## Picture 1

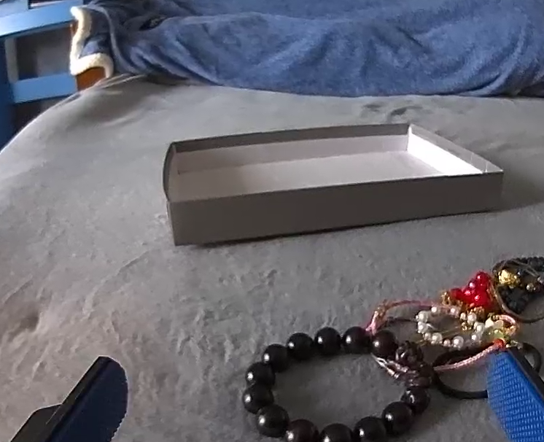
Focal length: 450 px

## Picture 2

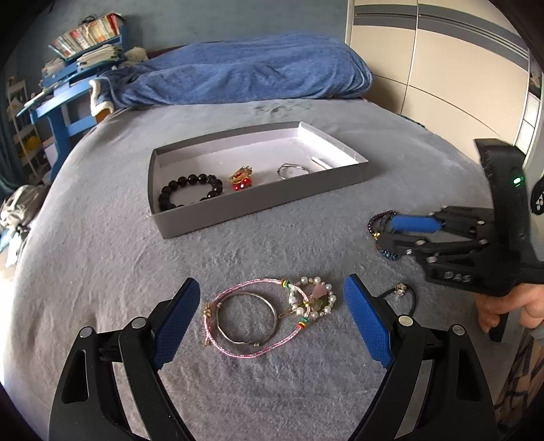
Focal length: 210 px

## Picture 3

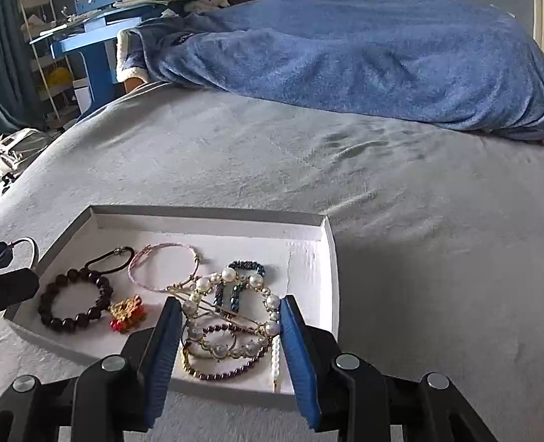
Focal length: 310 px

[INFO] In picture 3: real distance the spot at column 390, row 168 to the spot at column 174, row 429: 47.1 cm
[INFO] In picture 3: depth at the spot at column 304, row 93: 78.1 cm
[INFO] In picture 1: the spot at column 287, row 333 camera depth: 24.5 cm
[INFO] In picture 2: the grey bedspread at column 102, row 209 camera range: 23.1 cm
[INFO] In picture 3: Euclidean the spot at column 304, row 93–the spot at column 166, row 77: 42.3 cm
